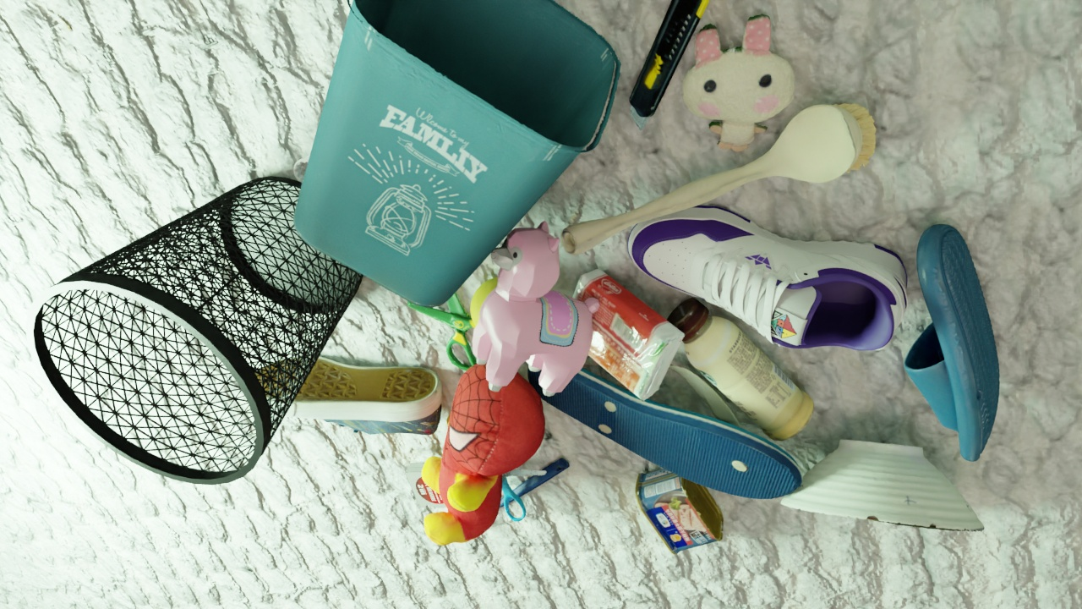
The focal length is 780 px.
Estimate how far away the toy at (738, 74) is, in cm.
61.9
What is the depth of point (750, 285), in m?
0.620
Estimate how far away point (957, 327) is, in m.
0.635
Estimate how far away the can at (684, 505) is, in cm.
86.1
